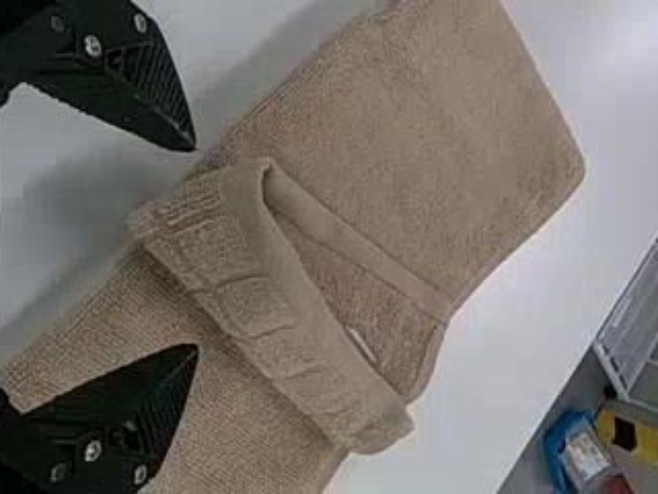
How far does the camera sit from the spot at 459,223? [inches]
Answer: It's 10.3 in away.
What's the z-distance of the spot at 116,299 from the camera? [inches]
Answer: That's 7.5 in.
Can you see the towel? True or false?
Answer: true
